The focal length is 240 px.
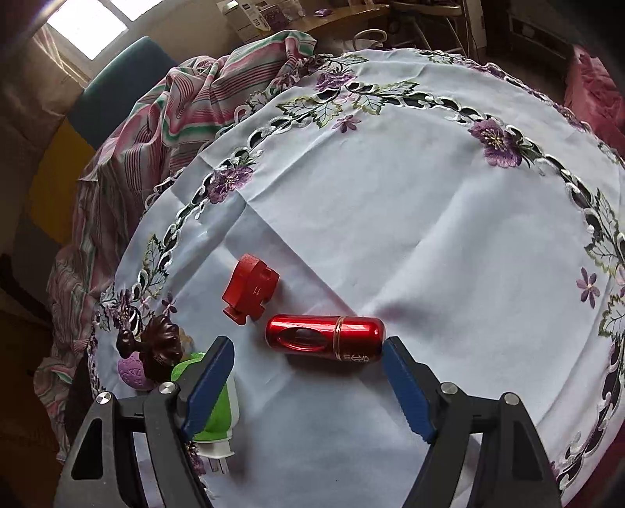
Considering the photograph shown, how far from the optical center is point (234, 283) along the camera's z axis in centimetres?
16.0

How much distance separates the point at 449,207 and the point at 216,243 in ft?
0.685

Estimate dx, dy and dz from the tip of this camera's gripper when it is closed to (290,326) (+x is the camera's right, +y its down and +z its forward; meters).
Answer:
(-0.011, -0.004, 0.014)

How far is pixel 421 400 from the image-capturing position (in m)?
0.068

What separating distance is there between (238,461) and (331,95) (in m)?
0.402

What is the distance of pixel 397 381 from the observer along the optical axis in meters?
0.091

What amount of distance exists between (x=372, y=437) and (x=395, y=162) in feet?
0.675

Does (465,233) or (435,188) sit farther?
(435,188)

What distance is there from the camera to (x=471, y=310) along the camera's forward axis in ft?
0.395

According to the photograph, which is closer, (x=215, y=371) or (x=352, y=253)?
(x=215, y=371)

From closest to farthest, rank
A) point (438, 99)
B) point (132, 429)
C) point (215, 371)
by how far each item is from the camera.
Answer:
1. point (132, 429)
2. point (215, 371)
3. point (438, 99)

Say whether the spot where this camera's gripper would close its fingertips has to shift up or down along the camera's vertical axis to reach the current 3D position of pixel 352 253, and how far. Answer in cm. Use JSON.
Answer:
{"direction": "up", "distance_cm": 5.0}

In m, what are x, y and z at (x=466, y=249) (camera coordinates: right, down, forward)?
(0.105, -0.015, 0.133)

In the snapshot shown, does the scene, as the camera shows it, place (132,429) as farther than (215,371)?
No

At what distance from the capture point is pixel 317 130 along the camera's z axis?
22.9 centimetres

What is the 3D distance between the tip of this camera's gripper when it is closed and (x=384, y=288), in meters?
0.058

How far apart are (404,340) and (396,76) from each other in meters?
0.318

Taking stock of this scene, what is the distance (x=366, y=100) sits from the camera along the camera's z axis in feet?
0.722

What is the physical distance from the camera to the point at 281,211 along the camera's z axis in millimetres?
204

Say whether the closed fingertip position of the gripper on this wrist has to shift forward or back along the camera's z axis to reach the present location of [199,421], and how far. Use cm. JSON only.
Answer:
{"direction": "back", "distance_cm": 6.4}

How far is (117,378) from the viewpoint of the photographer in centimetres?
23.1

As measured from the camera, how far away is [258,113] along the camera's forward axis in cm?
27.2

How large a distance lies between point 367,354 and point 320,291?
2.31 inches

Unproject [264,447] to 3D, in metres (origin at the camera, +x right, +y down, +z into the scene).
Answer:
(-0.031, 0.127, 0.140)

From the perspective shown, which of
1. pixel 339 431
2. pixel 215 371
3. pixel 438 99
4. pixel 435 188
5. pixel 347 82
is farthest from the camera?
pixel 347 82

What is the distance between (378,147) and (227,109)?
0.260 m

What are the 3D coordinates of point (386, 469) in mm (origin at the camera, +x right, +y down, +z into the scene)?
(49, 120, 104)
